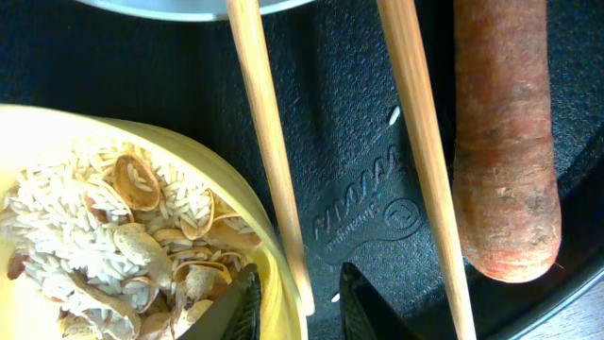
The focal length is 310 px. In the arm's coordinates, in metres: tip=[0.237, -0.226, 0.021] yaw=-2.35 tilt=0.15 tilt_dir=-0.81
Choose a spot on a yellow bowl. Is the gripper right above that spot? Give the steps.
Yellow bowl: at (36, 127)
Where the gripper would land: (299, 279)
Gap right in the image ≈ -0.079 m
Gap up in the image ≈ 0.046 m
Image right, in the arm's axes = (cos(yaw), sin(yaw)) = (cos(-2.35), sin(-2.35)) = (-0.703, -0.711)
Image up, in the arm's axes = (-sin(yaw), cos(yaw)) = (0.711, -0.703)
Move = gap right × image right + gap up × image up = -0.079 × (-0.703, -0.711) + 0.046 × (0.711, -0.703) = (0.088, 0.024) m
Target = tip + move = (0.237, -0.226) + (0.088, 0.024) = (0.325, -0.202) m
Distance to move = √(0.088² + 0.024²) = 0.091 m
Lined up (within 0.02 m)? 0.091 ≥ 0.02, so no
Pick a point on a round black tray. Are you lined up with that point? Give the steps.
Round black tray: at (97, 62)
Where the gripper would land: (299, 279)
Gap right in the image ≈ -0.067 m
Gap up in the image ≈ 0.065 m
Image right, in the arm's axes = (cos(yaw), sin(yaw)) = (cos(-2.35), sin(-2.35)) = (-0.703, -0.711)
Image up, in the arm's axes = (-sin(yaw), cos(yaw)) = (0.711, -0.703)
Move = gap right × image right + gap up × image up = -0.067 × (-0.703, -0.711) + 0.065 × (0.711, -0.703) = (0.093, 0.002) m
Target = tip + move = (0.237, -0.226) + (0.093, 0.002) = (0.330, -0.224) m
Distance to move = √(0.093² + 0.002²) = 0.093 m
Lined up (within 0.02 m)? 0.093 ≥ 0.02, so no
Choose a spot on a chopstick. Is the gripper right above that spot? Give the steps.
Chopstick: at (437, 207)
Where the gripper would land: (299, 279)
Gap right in the image ≈ 0.036 m
Gap up in the image ≈ 0.029 m
Image right, in the arm's axes = (cos(yaw), sin(yaw)) = (cos(-2.35), sin(-2.35)) = (-0.703, -0.711)
Image up, in the arm's axes = (-sin(yaw), cos(yaw)) = (0.711, -0.703)
Move = gap right × image right + gap up × image up = 0.036 × (-0.703, -0.711) + 0.029 × (0.711, -0.703) = (-0.005, -0.046) m
Target = tip + move = (0.237, -0.226) + (-0.005, -0.046) = (0.232, -0.272) m
Distance to move = √((-0.005)² + (-0.046)²) = 0.046 m
Lined up (within 0.02 m)? 0.046 ≥ 0.02, so no
